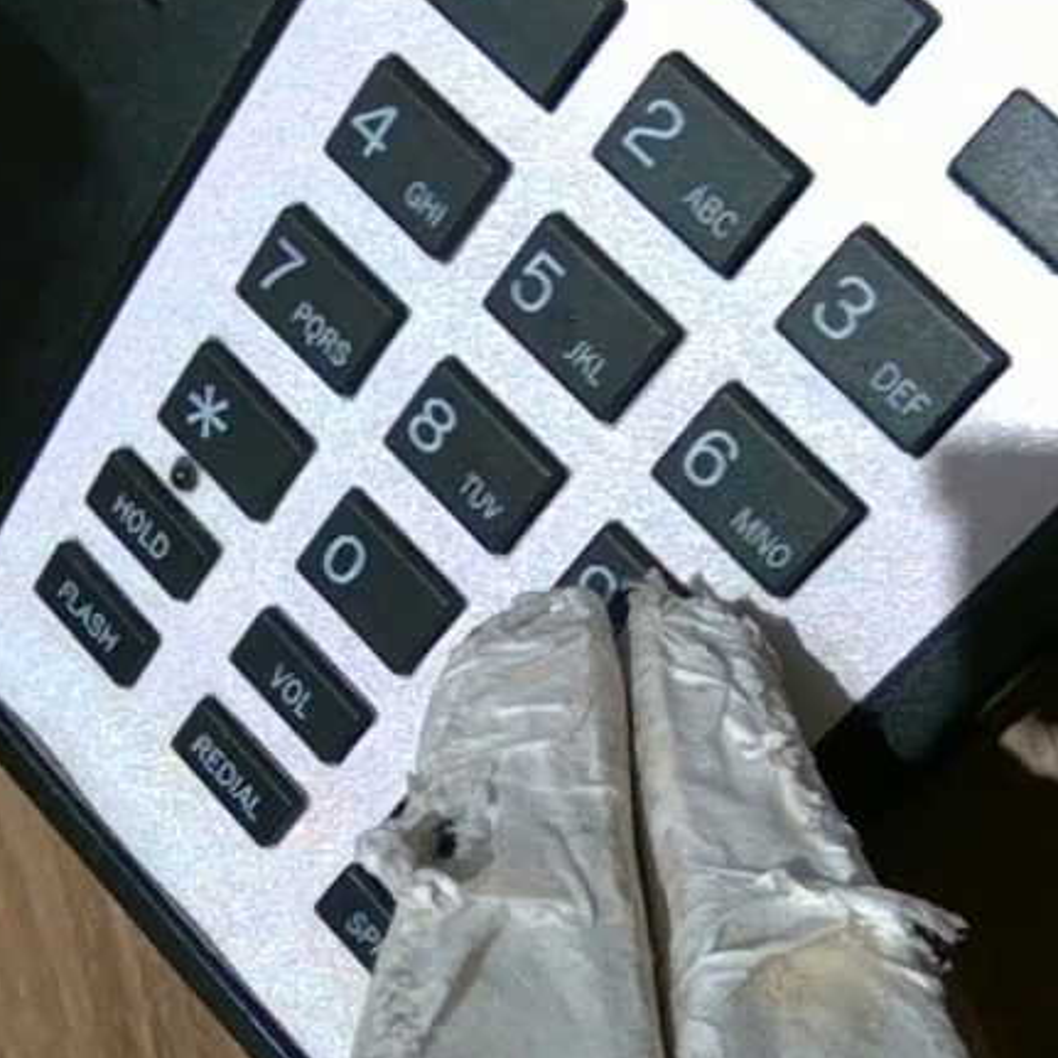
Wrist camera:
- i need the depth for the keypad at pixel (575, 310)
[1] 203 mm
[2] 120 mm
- 2
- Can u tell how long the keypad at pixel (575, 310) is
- 14 mm
